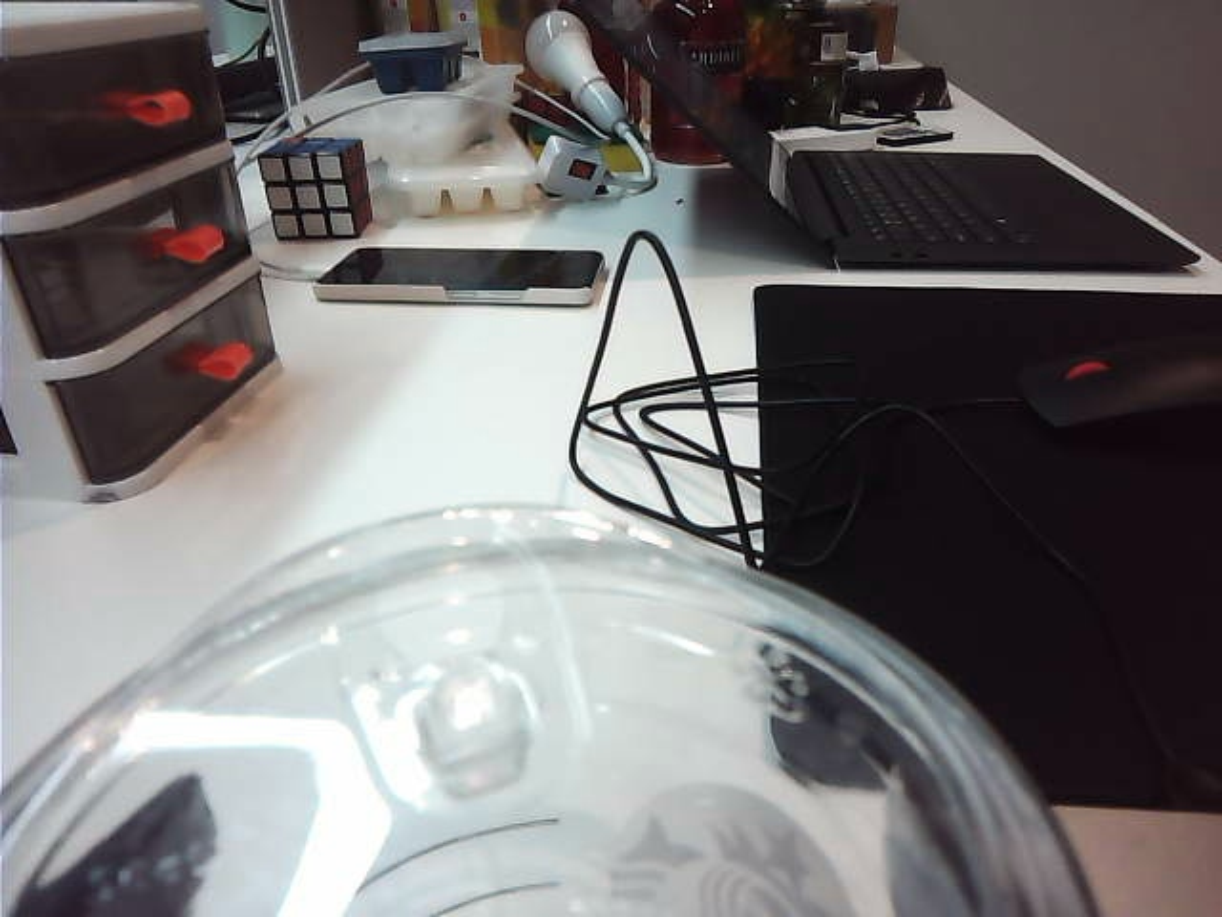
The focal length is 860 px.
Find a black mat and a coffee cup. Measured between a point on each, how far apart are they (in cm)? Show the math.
Black mat: pixel (953, 497), depth: about 30.8 cm
Coffee cup: pixel (537, 747), depth: about 21.1 cm
Offset across the image: about 14.9 cm
Depth offset = 30.8 - 21.1 = 9.7 cm
Distance = sqrt(offset across the image^2 + depth offset^2) = sqrt(14.9^2 + 9.7^2) = 17.8 cm
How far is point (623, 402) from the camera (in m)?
0.383
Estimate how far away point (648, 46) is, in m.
0.563
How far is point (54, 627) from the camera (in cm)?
26.1
